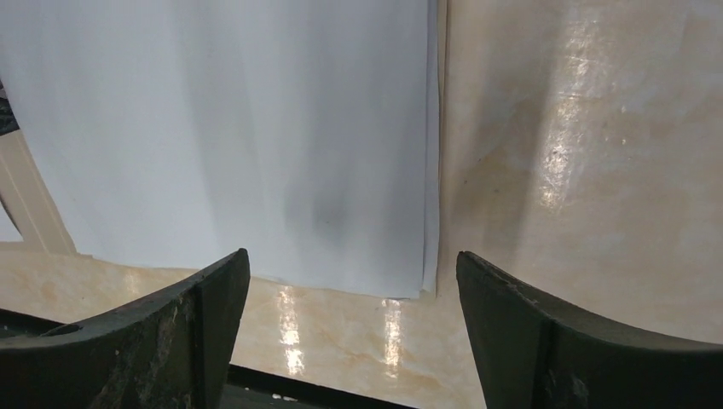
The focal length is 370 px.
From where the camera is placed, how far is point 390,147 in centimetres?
15.3

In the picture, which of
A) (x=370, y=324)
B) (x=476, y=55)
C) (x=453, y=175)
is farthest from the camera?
(x=370, y=324)

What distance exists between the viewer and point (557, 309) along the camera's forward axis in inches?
3.44

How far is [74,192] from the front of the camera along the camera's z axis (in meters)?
0.214

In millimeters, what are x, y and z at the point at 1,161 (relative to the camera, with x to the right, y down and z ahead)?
(-217, -27, 219)

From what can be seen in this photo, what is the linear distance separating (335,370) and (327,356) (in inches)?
0.44

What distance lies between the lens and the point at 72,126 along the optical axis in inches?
7.58

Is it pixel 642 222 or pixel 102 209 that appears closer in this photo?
pixel 642 222

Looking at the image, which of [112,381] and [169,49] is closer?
[112,381]

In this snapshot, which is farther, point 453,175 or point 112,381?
point 453,175

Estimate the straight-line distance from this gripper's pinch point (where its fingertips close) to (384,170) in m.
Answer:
0.039

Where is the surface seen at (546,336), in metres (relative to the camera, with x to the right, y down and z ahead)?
(0.040, 0.028, 0.079)

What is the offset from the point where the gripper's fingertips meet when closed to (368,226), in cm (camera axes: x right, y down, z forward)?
(0.7, -1.2, 2.2)

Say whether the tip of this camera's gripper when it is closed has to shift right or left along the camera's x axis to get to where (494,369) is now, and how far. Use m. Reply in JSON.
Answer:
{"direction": "right", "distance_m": 0.043}

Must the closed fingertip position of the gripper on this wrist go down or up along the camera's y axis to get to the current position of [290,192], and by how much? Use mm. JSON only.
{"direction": "up", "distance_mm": 27}

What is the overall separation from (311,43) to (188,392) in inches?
4.90

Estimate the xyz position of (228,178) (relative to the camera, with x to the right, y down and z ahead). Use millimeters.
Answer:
(-65, -14, 180)

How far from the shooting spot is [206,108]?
0.167 metres

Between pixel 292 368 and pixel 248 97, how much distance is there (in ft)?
0.543

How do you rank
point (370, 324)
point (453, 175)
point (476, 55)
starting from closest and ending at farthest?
point (476, 55), point (453, 175), point (370, 324)

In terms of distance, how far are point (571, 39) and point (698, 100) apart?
0.150ft

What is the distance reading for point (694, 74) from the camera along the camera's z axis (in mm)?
117

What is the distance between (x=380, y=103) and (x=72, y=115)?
164 millimetres

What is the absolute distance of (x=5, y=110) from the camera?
0.194 meters

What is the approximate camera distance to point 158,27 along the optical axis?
157 millimetres

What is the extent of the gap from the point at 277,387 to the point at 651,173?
0.774 feet

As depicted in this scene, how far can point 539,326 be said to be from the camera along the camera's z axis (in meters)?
0.082
